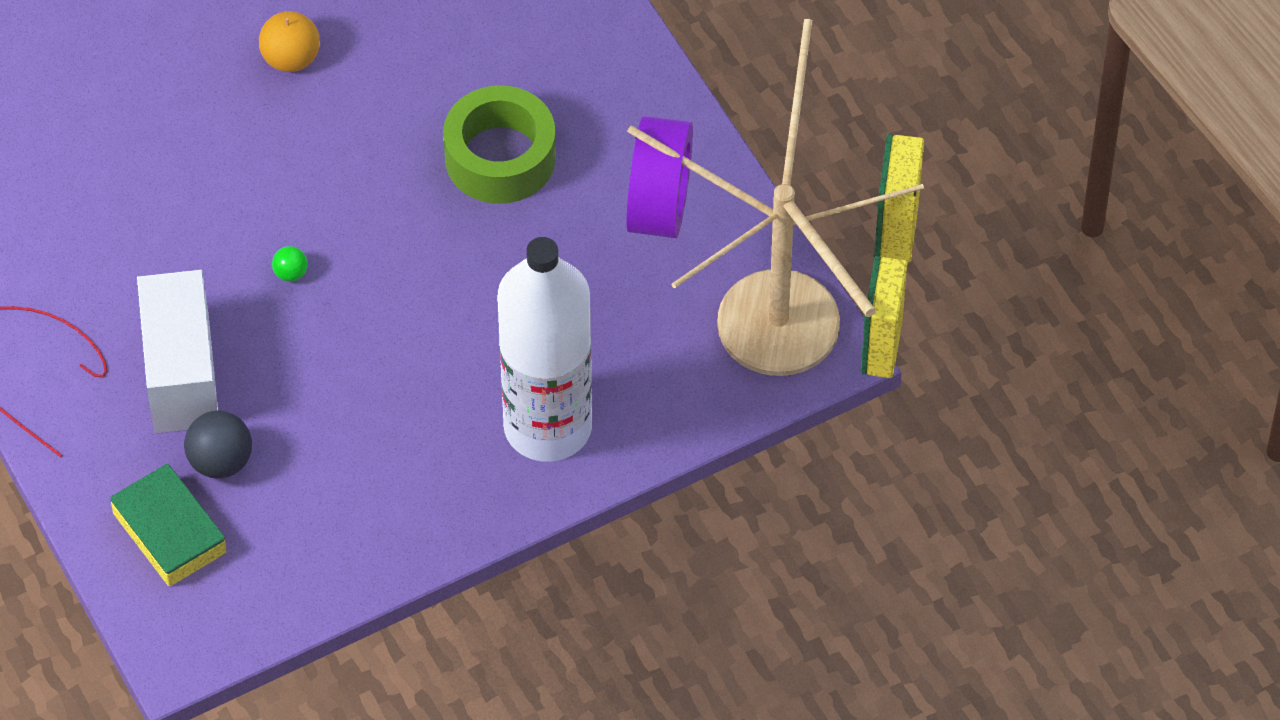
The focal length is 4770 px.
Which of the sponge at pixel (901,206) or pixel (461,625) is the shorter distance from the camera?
the sponge at pixel (901,206)
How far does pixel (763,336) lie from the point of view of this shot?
4.77 m
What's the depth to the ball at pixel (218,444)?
4.65 m
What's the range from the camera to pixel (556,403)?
4.62 m
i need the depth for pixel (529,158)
4.84 m
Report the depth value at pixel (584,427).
4.69 m
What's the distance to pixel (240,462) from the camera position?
4.66 m
